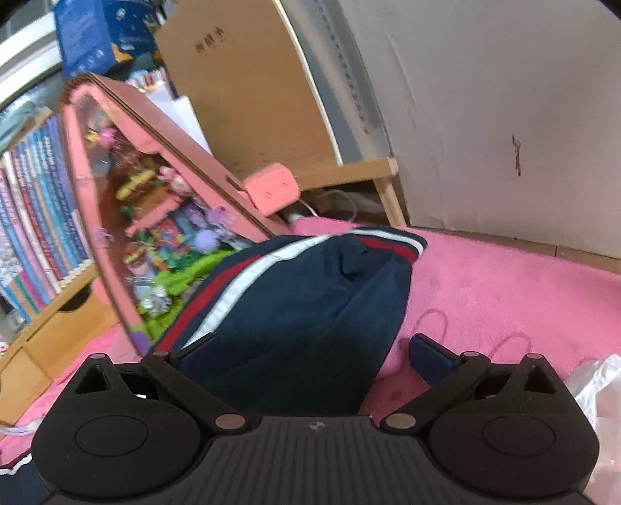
Q: The point at x=435, y=237 or the point at x=553, y=296: which one is farther away from the camera?
A: the point at x=435, y=237
Q: Of the two, the point at x=78, y=196 and the point at x=440, y=148, which one is farther back?
A: the point at x=440, y=148
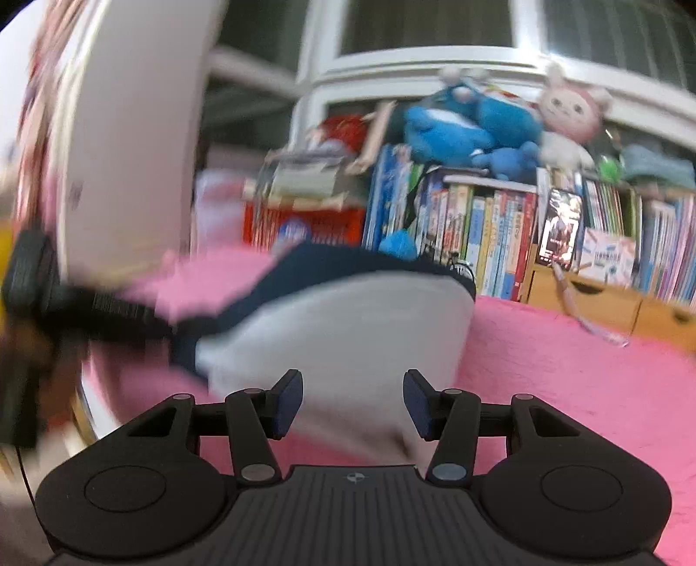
Q: The point at x=385, y=53 or the point at x=209, y=75: which one is farther away from the camera?
A: the point at x=385, y=53
Q: Of the two, the point at x=423, y=20 and the point at x=466, y=96, which one is farther back?
A: the point at x=423, y=20
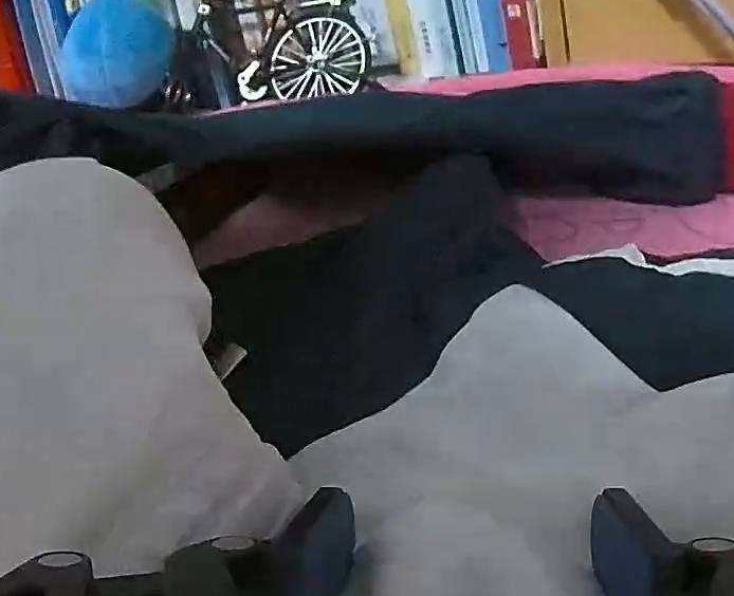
Q: The point at x=514, y=431 or the point at x=384, y=67: which one is farther away from the camera?
A: the point at x=384, y=67
Q: Of the two, the point at x=313, y=88 and the point at x=620, y=86, which one is farther back?
A: the point at x=313, y=88
